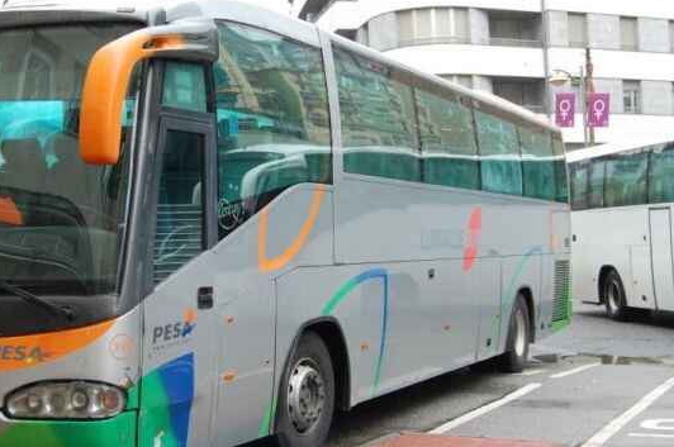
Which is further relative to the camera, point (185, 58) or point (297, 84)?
point (297, 84)

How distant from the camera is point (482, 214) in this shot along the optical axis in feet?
39.8

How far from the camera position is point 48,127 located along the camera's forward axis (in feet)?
18.9

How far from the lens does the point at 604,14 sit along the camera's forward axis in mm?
52380

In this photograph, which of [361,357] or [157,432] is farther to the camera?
[361,357]

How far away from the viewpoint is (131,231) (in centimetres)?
568

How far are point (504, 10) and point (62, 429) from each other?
47627mm

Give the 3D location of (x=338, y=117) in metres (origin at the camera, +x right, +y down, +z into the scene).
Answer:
(0.01, -0.88, 8.54)

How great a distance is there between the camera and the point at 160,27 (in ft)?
19.0

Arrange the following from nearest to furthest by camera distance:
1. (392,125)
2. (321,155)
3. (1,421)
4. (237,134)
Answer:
(1,421)
(237,134)
(321,155)
(392,125)

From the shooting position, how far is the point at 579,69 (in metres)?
50.3

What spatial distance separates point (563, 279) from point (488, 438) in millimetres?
8038

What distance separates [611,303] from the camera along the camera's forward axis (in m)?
22.2

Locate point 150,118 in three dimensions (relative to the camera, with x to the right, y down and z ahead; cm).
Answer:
(-108, -61, 590)

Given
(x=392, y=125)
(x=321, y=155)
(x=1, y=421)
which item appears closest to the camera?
(x=1, y=421)

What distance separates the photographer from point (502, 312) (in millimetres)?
12959

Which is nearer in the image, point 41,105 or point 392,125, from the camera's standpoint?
point 41,105

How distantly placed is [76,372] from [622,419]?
6.33 m

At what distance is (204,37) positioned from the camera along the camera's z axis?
6111 millimetres

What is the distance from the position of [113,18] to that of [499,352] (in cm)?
841

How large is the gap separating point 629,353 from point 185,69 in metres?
11.7

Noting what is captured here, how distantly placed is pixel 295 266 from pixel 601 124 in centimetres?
2883

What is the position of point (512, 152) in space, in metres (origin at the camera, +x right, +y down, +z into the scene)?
(2.29, -0.93, 13.62)
